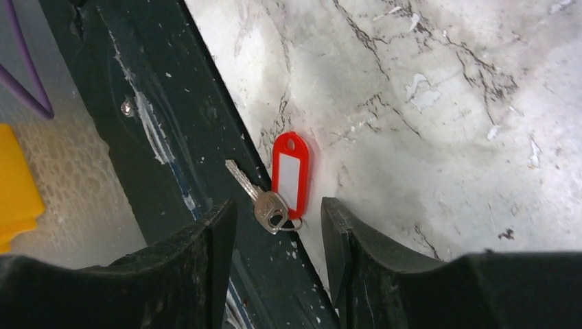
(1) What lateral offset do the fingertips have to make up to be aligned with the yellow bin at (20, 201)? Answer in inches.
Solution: Roughly 10.1 in to the left.
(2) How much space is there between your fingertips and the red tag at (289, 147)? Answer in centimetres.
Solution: It measures 2.8 cm.
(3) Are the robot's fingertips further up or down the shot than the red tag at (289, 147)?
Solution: In the shot, the robot's fingertips appear further down.
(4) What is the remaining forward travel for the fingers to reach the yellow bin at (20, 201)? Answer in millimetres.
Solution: Still 78 mm.
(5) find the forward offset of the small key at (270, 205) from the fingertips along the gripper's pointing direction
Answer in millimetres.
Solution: 8 mm forward.
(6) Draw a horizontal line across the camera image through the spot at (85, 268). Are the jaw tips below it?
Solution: No.
